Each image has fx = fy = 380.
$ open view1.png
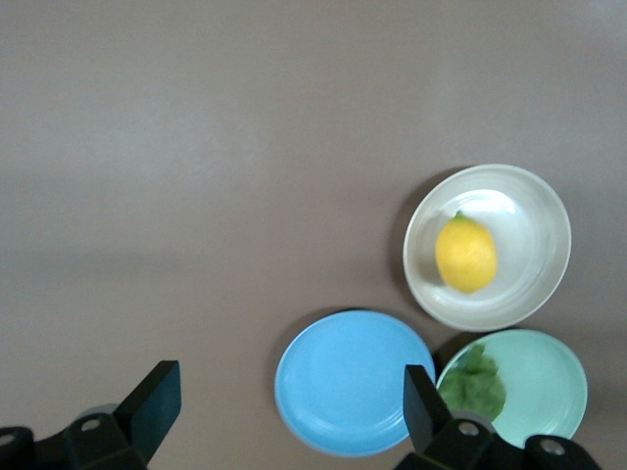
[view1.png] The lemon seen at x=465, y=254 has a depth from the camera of 16.1 inches.
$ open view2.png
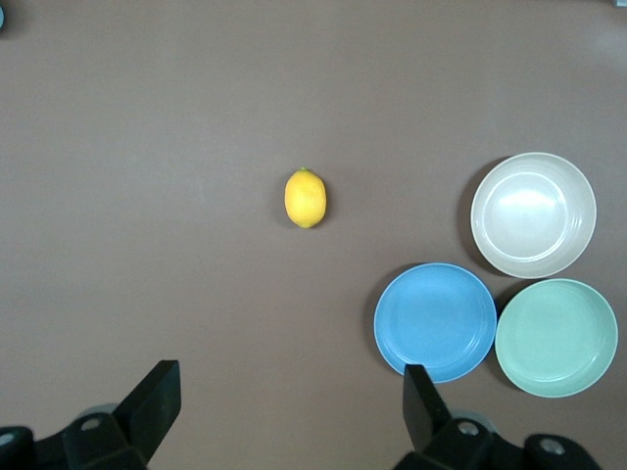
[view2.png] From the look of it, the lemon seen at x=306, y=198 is 21.9 inches from the camera.
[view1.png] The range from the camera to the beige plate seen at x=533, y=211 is 17.5 inches.
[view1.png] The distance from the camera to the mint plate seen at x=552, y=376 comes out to 19.1 inches.
